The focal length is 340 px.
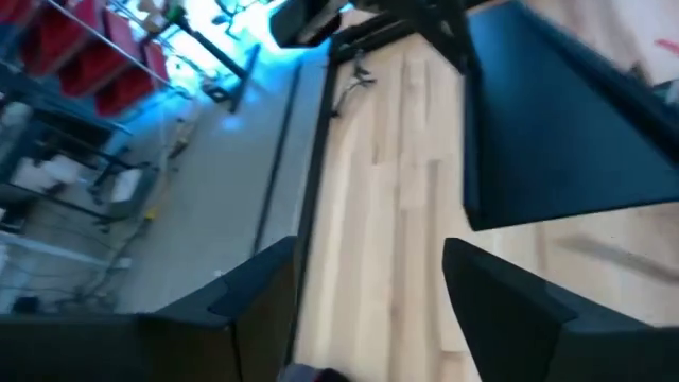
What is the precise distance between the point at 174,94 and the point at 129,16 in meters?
0.74

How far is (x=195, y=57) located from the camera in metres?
3.20

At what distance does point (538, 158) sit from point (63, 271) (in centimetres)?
347.4

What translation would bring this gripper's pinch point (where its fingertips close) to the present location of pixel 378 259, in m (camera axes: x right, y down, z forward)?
(0.037, 0.067, 0.345)

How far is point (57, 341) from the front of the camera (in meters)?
0.03

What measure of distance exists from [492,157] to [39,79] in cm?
393.3

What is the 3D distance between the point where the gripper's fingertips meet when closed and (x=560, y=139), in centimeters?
8.2

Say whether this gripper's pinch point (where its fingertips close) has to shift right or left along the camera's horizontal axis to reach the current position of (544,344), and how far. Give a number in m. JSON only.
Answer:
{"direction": "right", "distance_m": 0.026}

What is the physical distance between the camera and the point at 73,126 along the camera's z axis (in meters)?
3.15

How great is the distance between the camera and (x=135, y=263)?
251.2cm

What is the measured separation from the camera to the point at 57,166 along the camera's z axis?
10.505 ft

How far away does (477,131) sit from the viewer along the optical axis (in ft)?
0.49

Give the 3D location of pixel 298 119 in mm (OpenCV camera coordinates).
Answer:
(-273, -467, 2144)

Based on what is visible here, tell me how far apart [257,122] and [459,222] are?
221.6 cm

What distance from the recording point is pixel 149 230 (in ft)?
8.59

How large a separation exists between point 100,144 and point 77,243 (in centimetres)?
107.5

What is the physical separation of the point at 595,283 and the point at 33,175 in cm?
387.8

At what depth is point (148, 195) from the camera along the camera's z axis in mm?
2867

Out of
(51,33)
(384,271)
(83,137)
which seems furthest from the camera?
(83,137)

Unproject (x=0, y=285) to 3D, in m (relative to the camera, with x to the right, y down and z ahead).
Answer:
(-2.384, 0.640, 2.376)

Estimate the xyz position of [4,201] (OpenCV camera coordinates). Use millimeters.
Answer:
(-2640, 54, 2660)

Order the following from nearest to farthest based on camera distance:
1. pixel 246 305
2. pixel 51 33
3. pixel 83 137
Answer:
pixel 246 305 < pixel 51 33 < pixel 83 137

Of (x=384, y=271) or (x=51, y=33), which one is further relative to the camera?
(x=51, y=33)

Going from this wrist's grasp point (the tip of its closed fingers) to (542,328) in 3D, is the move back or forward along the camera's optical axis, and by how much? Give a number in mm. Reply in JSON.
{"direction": "back", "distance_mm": 48}

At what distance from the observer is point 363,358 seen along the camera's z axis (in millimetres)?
404

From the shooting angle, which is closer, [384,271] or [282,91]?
[384,271]

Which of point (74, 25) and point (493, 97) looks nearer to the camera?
point (493, 97)
